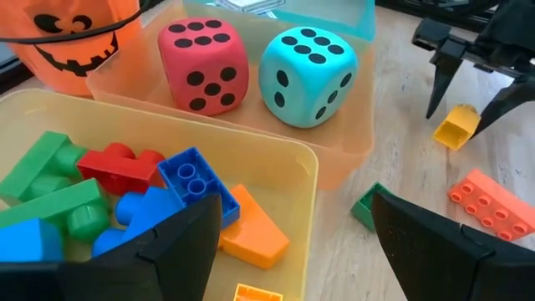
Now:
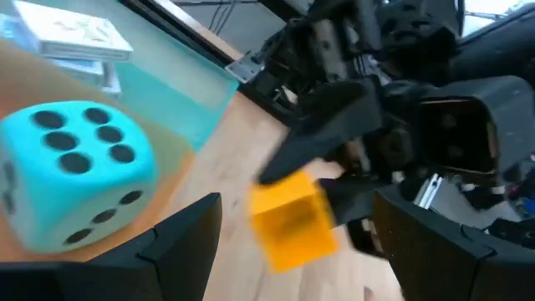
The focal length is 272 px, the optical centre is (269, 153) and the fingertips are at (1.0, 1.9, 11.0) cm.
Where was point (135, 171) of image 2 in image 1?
[348, 58]
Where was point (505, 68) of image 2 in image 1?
out of view
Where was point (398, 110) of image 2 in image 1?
out of view
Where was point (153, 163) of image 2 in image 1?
[354, 52]
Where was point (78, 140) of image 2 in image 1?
[310, 46]
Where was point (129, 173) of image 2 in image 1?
[346, 59]
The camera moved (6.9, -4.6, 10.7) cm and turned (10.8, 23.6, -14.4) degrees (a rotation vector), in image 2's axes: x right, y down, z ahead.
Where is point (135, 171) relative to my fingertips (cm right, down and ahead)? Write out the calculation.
In image 1: (348, 58)
Lens distortion: small
With the camera's turn undone = (348, 58) rotated by (-10.8, -23.6, 14.4) degrees = (247, 122)
Parallax in x = 247 - 135 = 112 px
Pixels from centre = 247 - 269 = -22 px
Depth = (focal length * move right - pixels from centre * move ahead) / parallax = (272 * 6.9 - (-22) * 10.7) / 112 = (1876.8 - (-235.4)) / 112 = 2112.2 / 112 = 18.9 cm
Right of the camera = (x - centre x) * depth / focal length = (135 - 269) * 18.9 / 272 = -9.3 cm
Down from the camera = (y - centre y) * depth / focal length = (171 - 153) * 18.9 / 272 = 1.3 cm
Offset = (right, down, depth) - fingertips = (-9.3, 1.3, 18.9) - (1.0, 1.9, 11.0) = (-10.3, -0.6, 7.9) cm
Between the fingers? no
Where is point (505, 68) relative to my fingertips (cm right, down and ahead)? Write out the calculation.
In image 1: out of view, so can't triangulate
Depth: about 17.1 cm
Right of the camera: about 15.0 cm
Down from the camera: about -5.4 cm
Offset = (right, down, depth) - fingertips = (15.0, -5.4, 17.1) - (1.0, 1.9, 11.0) = (14.0, -7.3, 6.1) cm
Between the fingers? no
